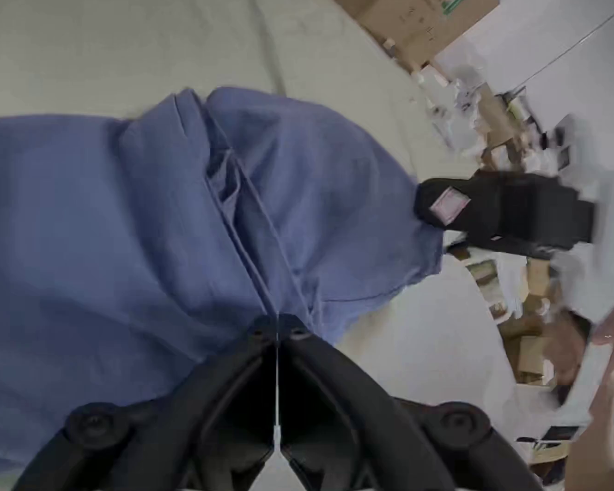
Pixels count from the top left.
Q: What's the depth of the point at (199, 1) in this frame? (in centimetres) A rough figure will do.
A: 20 centimetres
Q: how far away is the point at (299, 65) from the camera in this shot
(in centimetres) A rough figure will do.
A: 26 centimetres
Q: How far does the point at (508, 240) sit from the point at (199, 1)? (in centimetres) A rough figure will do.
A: 39 centimetres
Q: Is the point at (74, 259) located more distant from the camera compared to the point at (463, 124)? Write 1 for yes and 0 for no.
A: 0
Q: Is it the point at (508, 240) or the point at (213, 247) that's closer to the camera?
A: the point at (213, 247)
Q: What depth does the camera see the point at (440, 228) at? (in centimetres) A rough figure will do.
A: 18 centimetres
